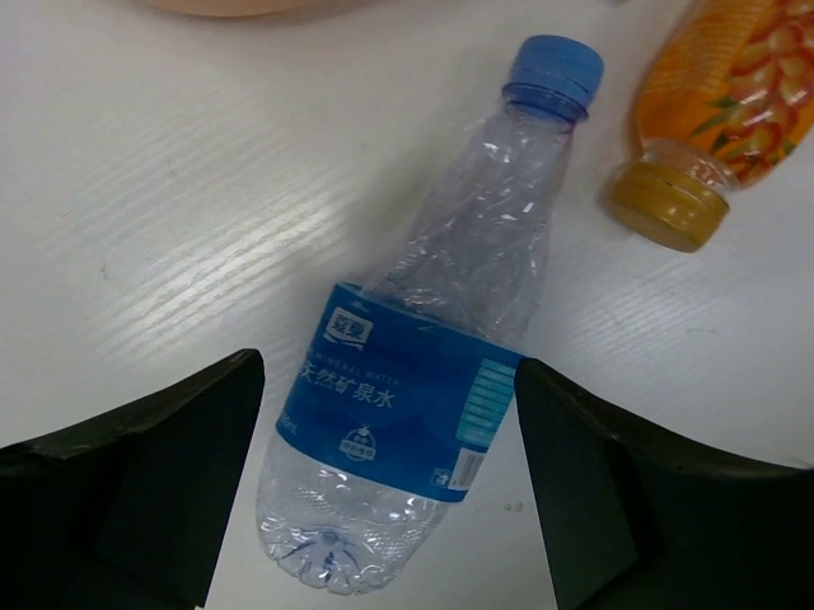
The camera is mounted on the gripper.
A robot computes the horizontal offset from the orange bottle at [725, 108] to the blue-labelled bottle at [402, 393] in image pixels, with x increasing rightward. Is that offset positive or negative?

negative

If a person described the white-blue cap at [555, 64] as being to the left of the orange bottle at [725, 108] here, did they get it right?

yes

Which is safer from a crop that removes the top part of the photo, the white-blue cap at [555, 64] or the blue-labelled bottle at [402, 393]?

the blue-labelled bottle

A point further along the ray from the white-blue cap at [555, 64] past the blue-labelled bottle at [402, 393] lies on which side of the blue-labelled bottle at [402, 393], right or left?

left

